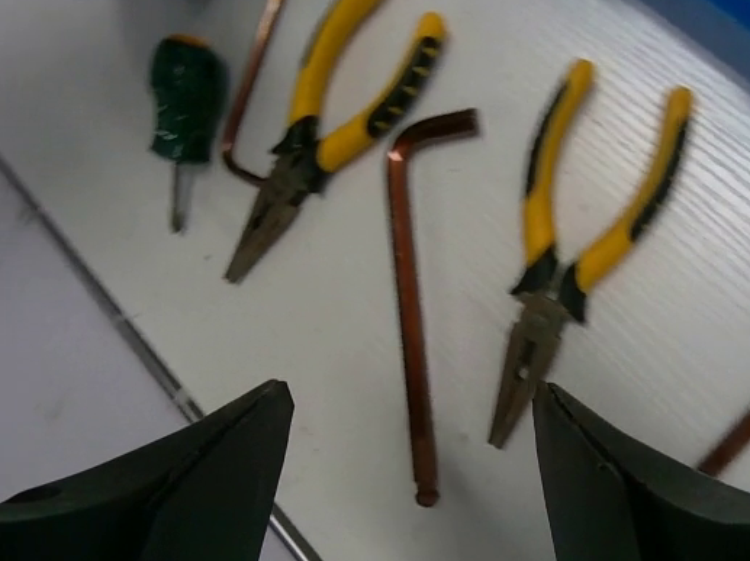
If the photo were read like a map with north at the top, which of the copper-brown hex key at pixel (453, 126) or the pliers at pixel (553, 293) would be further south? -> The pliers.
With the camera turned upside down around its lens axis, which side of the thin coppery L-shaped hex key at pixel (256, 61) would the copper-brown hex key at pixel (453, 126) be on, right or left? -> Left.
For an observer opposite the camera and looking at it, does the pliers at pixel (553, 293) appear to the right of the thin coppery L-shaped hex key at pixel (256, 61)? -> No.
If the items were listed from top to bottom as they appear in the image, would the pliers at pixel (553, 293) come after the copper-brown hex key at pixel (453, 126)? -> Yes.
